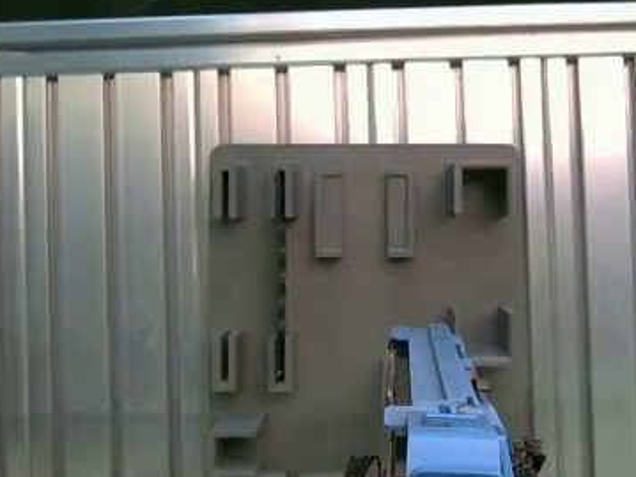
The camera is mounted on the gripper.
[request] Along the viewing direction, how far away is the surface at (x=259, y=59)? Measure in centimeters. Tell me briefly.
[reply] From the lens, the surface at (x=259, y=59) is about 47.8cm away.
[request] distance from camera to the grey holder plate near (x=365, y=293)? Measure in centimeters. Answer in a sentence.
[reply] Looking through the camera, the grey holder plate near (x=365, y=293) is about 46.6cm away.
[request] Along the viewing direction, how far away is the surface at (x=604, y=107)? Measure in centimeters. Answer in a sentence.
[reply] In camera coordinates, the surface at (x=604, y=107) has a depth of 45.6cm.
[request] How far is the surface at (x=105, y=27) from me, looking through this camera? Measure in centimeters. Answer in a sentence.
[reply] The z-distance from the camera to the surface at (x=105, y=27) is 48.7cm.
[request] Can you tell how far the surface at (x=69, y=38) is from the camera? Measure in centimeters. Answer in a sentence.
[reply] The range from the camera to the surface at (x=69, y=38) is 49.0cm.
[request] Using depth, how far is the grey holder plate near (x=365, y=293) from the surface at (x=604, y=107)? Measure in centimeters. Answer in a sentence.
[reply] A straight line from the grey holder plate near (x=365, y=293) to the surface at (x=604, y=107) would be 20.5cm long.
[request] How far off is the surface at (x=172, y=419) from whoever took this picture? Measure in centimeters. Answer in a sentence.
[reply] From where the picture was taken, the surface at (x=172, y=419) is about 49.1cm away.
